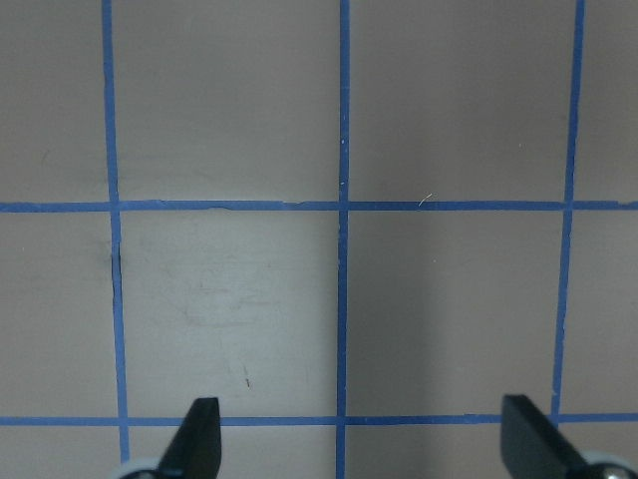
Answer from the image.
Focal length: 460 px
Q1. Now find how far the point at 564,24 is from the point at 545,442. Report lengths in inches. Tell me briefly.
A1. The 3D distance between the point at 545,442 and the point at 564,24 comes to 19.3 in.

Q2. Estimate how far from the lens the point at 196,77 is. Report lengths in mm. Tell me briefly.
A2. The range from the camera to the point at 196,77 is 473 mm.

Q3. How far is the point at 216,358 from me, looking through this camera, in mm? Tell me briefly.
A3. The camera sees the point at 216,358 at a depth of 504 mm.

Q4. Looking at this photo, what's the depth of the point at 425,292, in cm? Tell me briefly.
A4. The z-distance from the camera to the point at 425,292 is 50.1 cm.

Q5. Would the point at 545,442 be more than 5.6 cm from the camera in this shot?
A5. Yes.

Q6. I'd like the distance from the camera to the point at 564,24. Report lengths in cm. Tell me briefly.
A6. Relative to the camera, the point at 564,24 sits at a depth of 47.5 cm.

